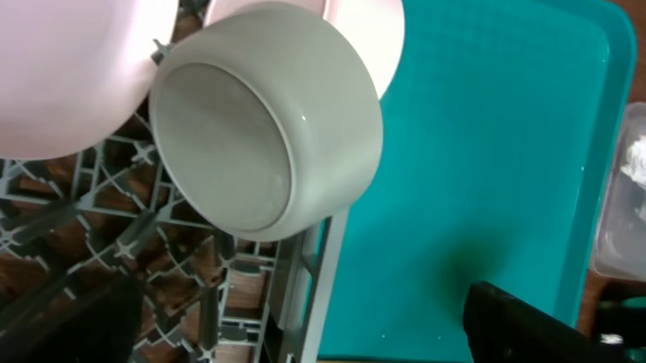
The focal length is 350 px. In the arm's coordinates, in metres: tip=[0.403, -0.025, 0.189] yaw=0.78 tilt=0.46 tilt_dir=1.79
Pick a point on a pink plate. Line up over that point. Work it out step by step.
Pink plate: at (61, 32)
Going straight down, the gripper lands at: (266, 236)
Error right in the image ≈ -0.095 m
Error up in the image ≈ 0.095 m
Image right, in the arm's axes = (cos(yaw), sin(yaw)) = (cos(0.78), sin(0.78)) = (0.711, 0.703)
Image up, in the arm's axes = (-sin(yaw), cos(yaw)) = (-0.703, 0.711)
Move = error right · image right + error up · image up = -0.095 · (0.711, 0.703) + 0.095 · (-0.703, 0.711) = (-0.134, 0.001) m
Target = tip + move = (0.403, -0.025) + (-0.134, 0.001) = (0.269, -0.024) m
Distance to move = √((-0.134)² + 0.001²) = 0.134 m
Lined up before moving (within 0.02 m)? 0.134 ≥ 0.02, so no
